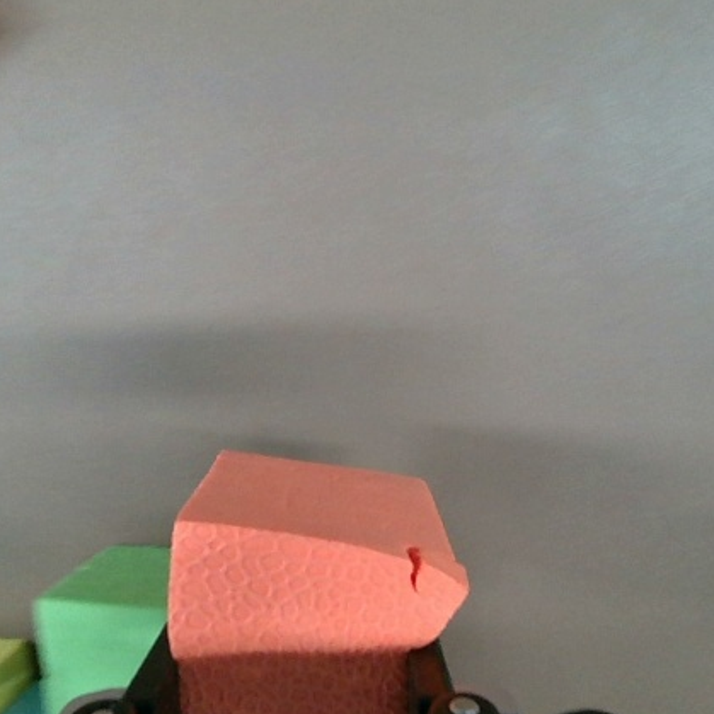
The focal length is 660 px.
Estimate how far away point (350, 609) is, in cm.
12.9
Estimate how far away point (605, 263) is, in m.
0.247
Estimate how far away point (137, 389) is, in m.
0.290
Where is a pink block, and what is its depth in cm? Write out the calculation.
Location: (317, 571)
Edges: (170, 612), (418, 646)
Apparent size = √((418 − 170)² + (646 − 612)²) = 250 px
Physical size ≈ 5.0 cm
Distance = focal length × physical size / apparent size = 660 × 5.0 / 250 = 13.2 cm
